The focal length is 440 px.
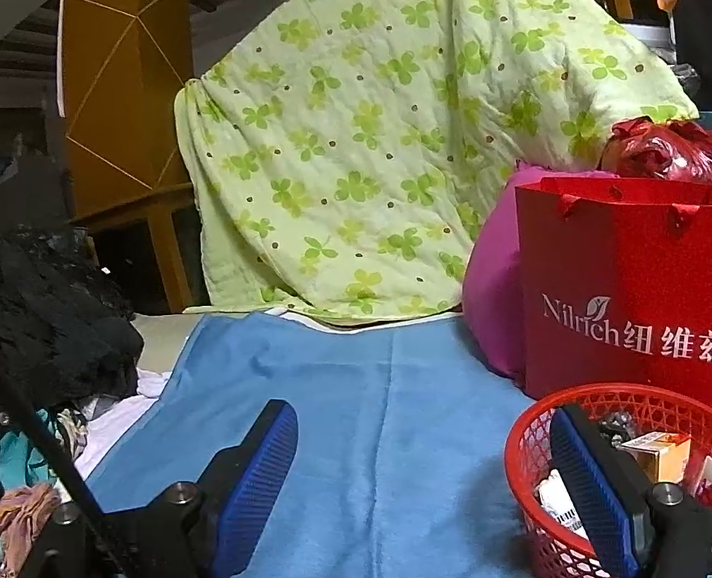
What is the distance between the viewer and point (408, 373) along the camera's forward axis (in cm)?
79.0

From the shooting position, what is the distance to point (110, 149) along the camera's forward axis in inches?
47.32

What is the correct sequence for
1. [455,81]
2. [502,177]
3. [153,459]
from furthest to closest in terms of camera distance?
[455,81], [502,177], [153,459]

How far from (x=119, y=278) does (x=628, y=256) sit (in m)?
1.456

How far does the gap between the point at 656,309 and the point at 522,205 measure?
21.9 cm

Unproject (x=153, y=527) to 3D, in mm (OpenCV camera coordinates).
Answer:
(-44, 48, 72)

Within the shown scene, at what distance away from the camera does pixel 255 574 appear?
40.1cm

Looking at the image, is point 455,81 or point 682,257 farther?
point 455,81

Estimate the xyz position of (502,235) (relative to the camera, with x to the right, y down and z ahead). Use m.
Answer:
(0.268, -0.098, 0.753)

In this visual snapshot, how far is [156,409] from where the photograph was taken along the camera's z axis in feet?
2.732

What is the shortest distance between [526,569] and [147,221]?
4.352 feet

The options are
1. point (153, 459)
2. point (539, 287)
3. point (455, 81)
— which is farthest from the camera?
point (455, 81)

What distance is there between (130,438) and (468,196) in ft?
3.374

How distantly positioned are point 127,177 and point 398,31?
0.967 meters

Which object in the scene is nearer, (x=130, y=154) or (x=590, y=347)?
(x=590, y=347)

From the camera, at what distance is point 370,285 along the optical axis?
119.2 centimetres

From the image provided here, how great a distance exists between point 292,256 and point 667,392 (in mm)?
1035

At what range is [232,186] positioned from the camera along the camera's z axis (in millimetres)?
1299

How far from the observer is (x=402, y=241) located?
123.4cm

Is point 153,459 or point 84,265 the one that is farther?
point 84,265

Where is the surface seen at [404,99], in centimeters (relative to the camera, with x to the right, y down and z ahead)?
(13.2, -56.8, 119.9)

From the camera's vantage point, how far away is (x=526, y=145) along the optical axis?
2.895 feet

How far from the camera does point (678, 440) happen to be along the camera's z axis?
0.312m
